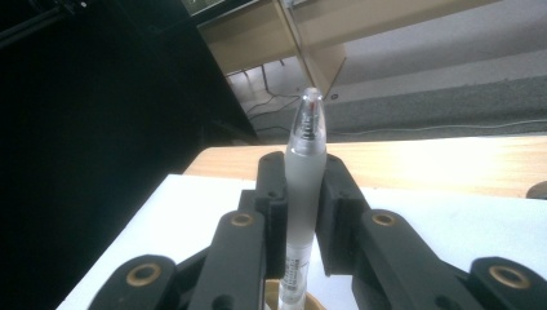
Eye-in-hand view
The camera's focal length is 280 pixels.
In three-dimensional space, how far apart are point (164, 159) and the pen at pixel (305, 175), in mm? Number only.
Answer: 1353
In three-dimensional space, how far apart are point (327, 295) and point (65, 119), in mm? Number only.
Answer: 1156
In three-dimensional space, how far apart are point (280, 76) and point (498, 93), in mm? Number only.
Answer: 1548
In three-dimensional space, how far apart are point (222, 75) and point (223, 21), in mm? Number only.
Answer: 569
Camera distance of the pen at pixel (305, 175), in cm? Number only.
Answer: 8.2
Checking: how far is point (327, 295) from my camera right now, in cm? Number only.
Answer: 25.1
